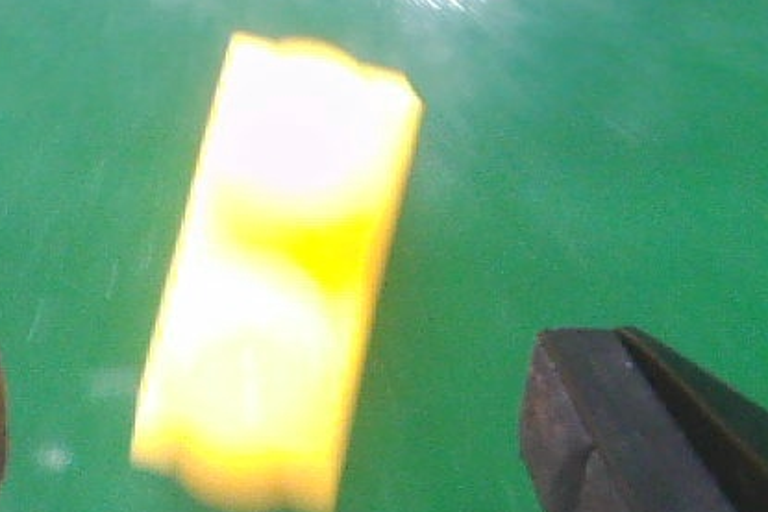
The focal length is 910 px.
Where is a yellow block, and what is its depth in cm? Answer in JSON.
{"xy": [248, 392], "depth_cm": 15.6}
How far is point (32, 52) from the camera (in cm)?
20.0
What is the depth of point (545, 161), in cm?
19.1
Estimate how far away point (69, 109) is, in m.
0.198
